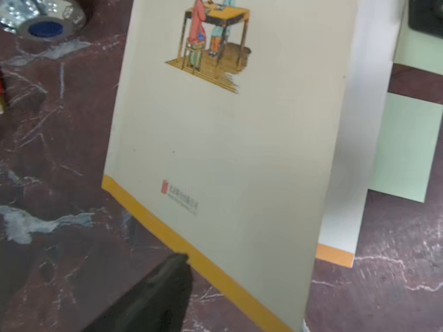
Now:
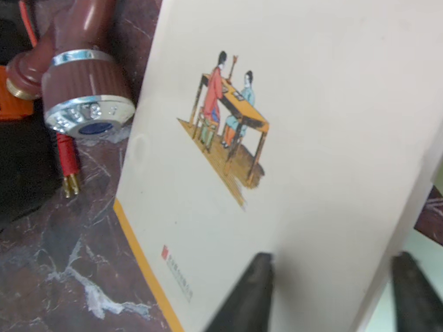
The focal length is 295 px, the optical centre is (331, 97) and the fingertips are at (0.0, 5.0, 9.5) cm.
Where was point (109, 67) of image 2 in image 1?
out of view
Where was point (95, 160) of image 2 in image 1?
[27, 78]
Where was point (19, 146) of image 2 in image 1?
out of view
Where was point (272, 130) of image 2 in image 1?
[252, 13]
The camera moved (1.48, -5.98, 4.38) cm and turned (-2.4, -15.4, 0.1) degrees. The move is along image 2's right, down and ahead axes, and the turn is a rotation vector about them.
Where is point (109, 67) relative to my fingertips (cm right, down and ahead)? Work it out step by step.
Match in image 1: out of view, so can't triangulate
Depth by eye ≈ 16.3 cm
Right of the camera ≈ -12.3 cm
Down from the camera ≈ -1.5 cm
Offset = (right, down, depth) − fingertips = (-12.3, -1.5, 16.3) − (0.0, 5.0, 9.5) = (-12.3, -6.5, 6.8) cm
Would the fingertips close on that exact spot? no
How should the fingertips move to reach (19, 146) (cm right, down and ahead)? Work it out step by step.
Match in image 1: out of view, so can't triangulate
Depth by eye ≈ 18.6 cm
Right of the camera ≈ -19.8 cm
Down from the camera ≈ 3.0 cm
Offset = (right, down, depth) − fingertips = (-19.8, 3.0, 18.6) − (0.0, 5.0, 9.5) = (-19.8, -2.0, 9.1) cm
Would the fingertips close on that exact spot? no
